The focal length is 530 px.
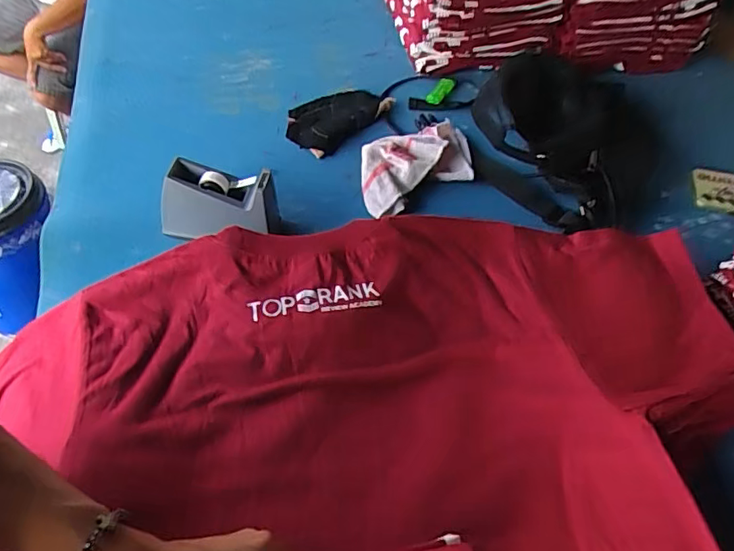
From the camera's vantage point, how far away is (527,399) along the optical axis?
0.487 metres

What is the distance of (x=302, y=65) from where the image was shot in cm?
90.4

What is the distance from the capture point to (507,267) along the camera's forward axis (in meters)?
0.571

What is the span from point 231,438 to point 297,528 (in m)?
0.094

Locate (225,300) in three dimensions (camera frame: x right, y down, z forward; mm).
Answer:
(-142, 25, 519)

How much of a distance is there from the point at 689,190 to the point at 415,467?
56.9 cm

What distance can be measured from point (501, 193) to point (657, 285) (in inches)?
9.42

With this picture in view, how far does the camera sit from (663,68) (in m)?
0.965

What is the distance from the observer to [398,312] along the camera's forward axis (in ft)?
1.728

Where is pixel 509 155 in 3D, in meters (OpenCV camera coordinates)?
(0.192, -0.162, 0.728)

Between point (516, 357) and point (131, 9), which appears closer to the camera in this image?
point (516, 357)

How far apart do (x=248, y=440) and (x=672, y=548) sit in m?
0.342

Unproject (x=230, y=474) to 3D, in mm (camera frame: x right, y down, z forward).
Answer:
(-114, 166, 433)

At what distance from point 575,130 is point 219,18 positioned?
2.271 feet

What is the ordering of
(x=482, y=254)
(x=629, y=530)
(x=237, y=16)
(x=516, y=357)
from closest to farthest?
(x=629, y=530) < (x=516, y=357) < (x=482, y=254) < (x=237, y=16)

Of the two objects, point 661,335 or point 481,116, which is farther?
point 481,116

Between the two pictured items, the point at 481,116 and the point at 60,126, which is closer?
the point at 481,116

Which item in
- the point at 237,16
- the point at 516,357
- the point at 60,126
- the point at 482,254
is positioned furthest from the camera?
the point at 60,126

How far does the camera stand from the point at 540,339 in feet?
1.727

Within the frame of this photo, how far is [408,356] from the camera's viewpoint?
508 millimetres

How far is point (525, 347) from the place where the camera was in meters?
0.522

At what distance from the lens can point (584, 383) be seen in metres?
0.489

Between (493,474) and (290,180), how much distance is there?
1.508 feet
